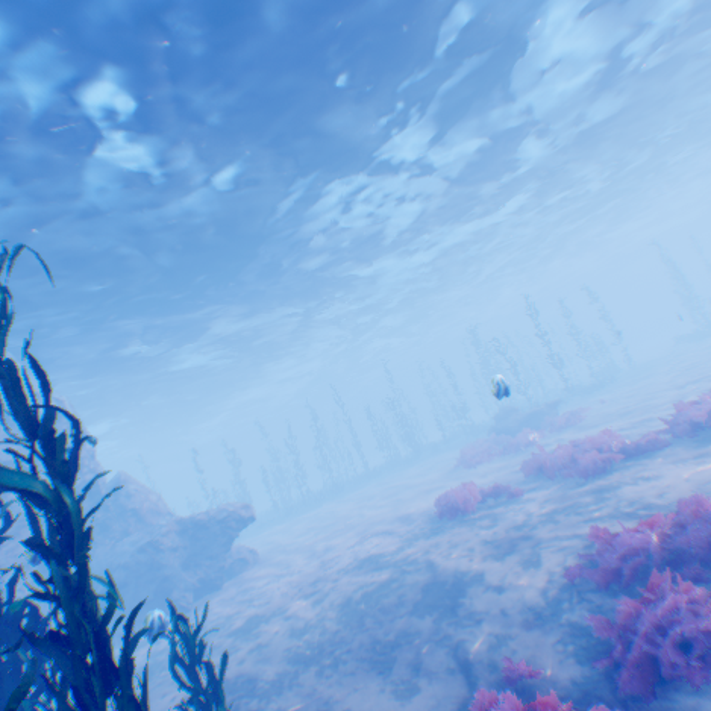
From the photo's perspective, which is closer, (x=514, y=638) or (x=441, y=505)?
(x=514, y=638)

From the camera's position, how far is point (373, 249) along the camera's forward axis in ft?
91.6

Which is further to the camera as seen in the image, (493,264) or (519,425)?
(493,264)

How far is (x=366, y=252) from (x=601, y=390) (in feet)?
58.2

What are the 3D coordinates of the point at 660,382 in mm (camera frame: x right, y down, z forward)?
(14854, 1306, 24025)

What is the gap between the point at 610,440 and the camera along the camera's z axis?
43.3ft

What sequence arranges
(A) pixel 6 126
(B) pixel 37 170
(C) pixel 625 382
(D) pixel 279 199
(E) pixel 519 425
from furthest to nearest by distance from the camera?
(C) pixel 625 382 → (E) pixel 519 425 → (D) pixel 279 199 → (B) pixel 37 170 → (A) pixel 6 126

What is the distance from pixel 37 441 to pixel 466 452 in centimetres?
1897

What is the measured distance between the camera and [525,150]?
77.3 ft

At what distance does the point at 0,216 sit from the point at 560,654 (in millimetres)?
16608

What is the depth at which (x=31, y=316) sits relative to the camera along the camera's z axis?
19379mm

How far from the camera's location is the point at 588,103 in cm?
2159

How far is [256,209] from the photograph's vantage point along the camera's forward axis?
1872 centimetres

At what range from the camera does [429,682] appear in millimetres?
7397

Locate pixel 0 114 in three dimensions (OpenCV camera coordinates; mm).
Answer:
(-7897, -5371, 10561)

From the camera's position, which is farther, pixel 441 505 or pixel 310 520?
pixel 310 520

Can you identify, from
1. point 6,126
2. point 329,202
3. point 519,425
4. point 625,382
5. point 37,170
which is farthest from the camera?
point 625,382

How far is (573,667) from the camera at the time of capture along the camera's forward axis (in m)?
6.58

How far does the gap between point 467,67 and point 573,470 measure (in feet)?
42.1

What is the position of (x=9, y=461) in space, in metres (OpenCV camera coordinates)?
(-12.73, 3.89, 17.63)

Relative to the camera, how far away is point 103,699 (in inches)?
157

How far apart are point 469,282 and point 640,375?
19.3m

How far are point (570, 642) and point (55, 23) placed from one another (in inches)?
549
